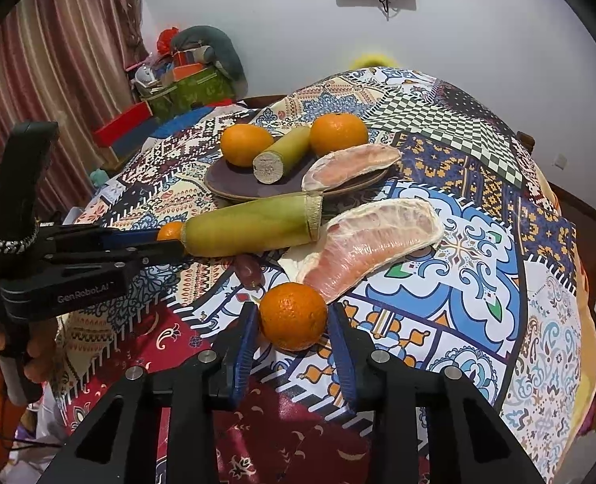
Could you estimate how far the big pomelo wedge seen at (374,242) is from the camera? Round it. 6 inches
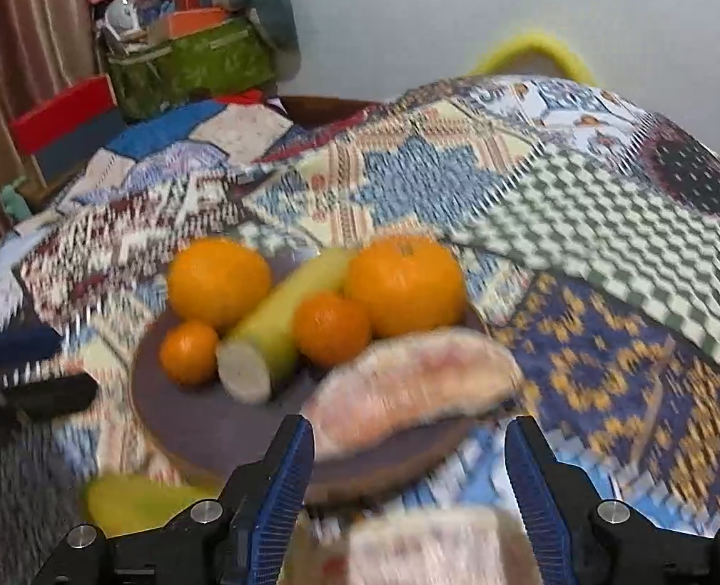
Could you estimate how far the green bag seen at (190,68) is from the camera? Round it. 49 inches
